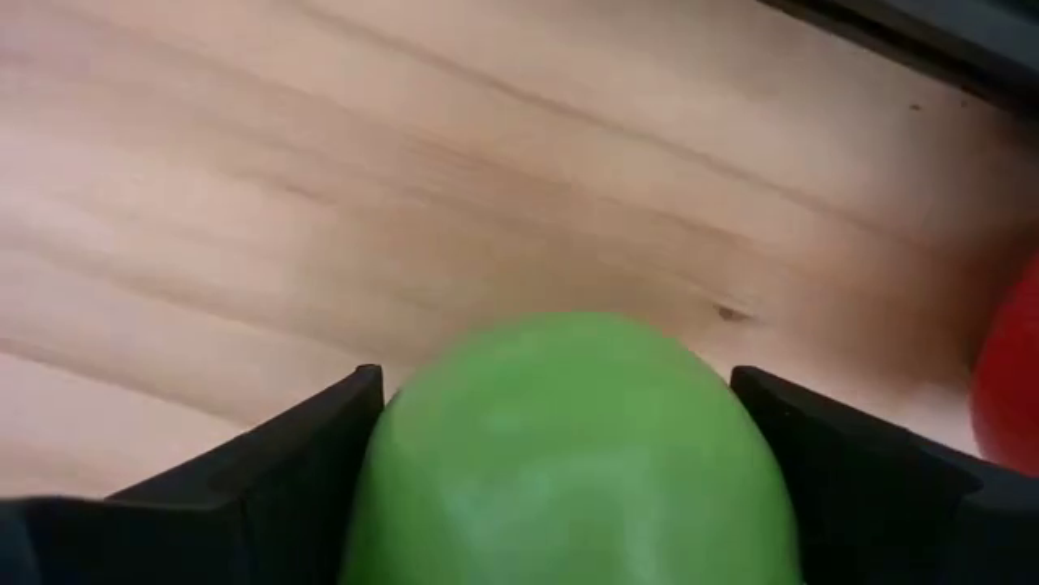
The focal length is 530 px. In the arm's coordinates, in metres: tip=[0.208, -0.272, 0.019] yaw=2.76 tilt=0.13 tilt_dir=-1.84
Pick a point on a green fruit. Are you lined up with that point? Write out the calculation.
Green fruit: pixel (572, 468)
Where the gripper would land: (565, 385)
Offset right in the image ≈ -0.002 m
Offset up in the image ≈ 0.006 m, ignoring height (the point only appears below the landing spot because of the viewpoint)
Image right, in the arm's axes = (cos(yaw), sin(yaw)) = (cos(2.76), sin(2.76)) = (-0.928, 0.372)
Image up, in the arm's axes = (-sin(yaw), cos(yaw)) = (-0.372, -0.928)
Move = offset right × image right + offset up × image up = -0.002 × (-0.928, 0.372) + 0.006 × (-0.372, -0.928) = (0.000, -0.006) m
Target = tip + move = (0.208, -0.272) + (0.000, -0.006) = (0.208, -0.278) m
Length of the move = √(0.000² + (-0.006)²) = 0.006 m
Lined up (within 0.02 m)? 0.006 < 0.02, so yes
